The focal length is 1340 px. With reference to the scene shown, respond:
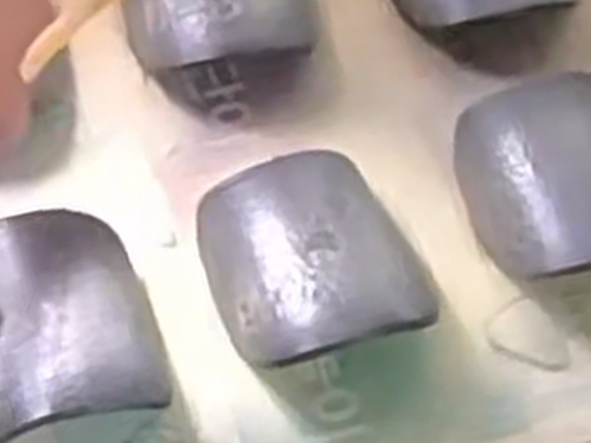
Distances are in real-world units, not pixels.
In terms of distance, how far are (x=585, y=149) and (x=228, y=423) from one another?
188mm

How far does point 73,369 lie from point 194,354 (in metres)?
0.064

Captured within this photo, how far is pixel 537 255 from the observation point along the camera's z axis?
1.797ft

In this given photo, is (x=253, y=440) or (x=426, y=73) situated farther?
(x=426, y=73)

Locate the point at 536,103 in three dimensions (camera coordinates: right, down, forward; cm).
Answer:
(10.2, -5.0, 58.2)

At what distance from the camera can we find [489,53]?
63.3 cm

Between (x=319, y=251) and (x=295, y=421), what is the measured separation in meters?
0.069

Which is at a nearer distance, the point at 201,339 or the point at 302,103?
the point at 201,339

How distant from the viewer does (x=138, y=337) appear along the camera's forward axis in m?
0.517

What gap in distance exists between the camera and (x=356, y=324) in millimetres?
513

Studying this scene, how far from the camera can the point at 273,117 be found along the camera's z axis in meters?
0.608

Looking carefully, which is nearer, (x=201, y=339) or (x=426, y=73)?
(x=201, y=339)

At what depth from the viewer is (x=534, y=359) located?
1.837ft

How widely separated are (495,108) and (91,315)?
7.77 inches

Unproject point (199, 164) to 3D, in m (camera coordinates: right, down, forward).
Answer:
(-0.042, -0.025, 0.586)

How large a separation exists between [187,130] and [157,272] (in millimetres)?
71

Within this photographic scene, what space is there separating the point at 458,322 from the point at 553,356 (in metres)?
0.040

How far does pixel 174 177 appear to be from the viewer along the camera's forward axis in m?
0.581

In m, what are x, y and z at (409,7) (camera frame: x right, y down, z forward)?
(0.052, -0.098, 0.622)

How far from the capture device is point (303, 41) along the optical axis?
591 mm

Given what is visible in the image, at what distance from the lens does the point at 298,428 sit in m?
0.537
